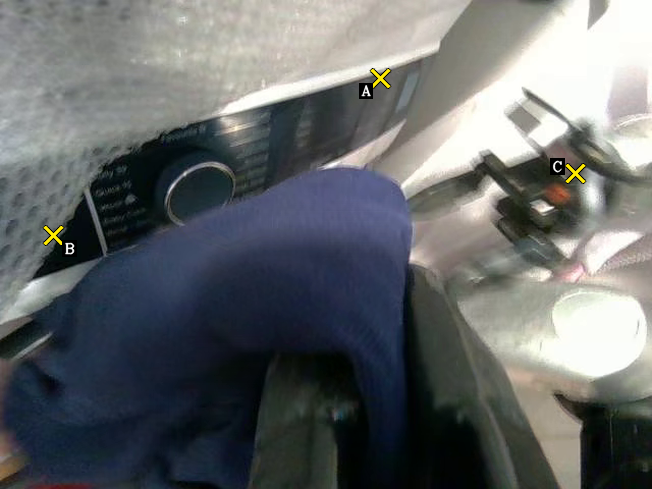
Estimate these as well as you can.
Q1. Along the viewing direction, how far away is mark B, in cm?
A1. 20.3 cm

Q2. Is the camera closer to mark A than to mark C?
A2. no

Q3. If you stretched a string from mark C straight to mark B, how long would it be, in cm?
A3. 32.6 cm

